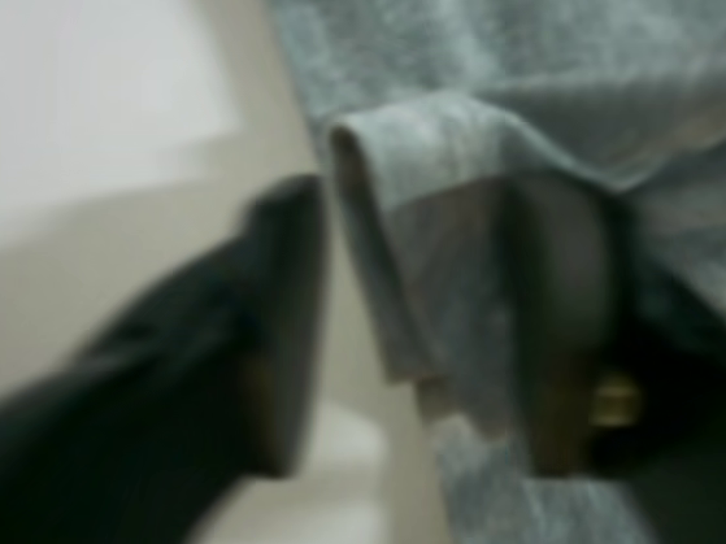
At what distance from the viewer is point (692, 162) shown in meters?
0.103

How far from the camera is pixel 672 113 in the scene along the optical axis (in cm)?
10.1

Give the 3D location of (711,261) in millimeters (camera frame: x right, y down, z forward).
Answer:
(56, -2, 109)

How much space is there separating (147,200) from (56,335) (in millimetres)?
46

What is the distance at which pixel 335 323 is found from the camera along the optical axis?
14.6 centimetres

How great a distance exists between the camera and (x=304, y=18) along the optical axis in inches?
4.44

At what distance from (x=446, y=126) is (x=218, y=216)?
0.194 feet

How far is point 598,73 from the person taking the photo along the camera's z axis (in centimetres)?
10.3

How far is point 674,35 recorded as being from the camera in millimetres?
103

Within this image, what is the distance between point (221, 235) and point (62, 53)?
4.6 centimetres

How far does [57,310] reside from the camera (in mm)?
169

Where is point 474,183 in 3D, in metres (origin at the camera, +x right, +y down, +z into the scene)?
(0.017, -0.014, 0.106)

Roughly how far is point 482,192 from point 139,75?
7.4 centimetres

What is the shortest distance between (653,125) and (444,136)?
0.032 m

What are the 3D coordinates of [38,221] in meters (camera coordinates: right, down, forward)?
(-0.070, -0.011, 0.161)

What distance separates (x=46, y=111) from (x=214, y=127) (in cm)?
3.7

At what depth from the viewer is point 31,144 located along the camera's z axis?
0.154 m

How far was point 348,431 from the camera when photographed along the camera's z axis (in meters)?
0.156
